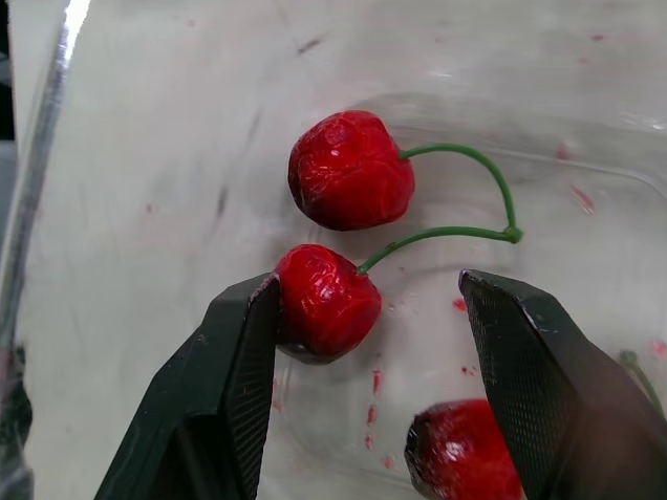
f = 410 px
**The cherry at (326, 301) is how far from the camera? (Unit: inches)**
3.9 inches from the camera.

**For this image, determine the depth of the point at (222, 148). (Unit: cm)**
The depth is 12.9 centimetres.

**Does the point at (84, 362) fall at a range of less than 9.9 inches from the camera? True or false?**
true

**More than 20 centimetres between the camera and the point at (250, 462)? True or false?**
false

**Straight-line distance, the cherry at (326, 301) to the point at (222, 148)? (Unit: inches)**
2.5 inches or so.

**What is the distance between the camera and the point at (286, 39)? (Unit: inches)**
It's 5.0 inches away.

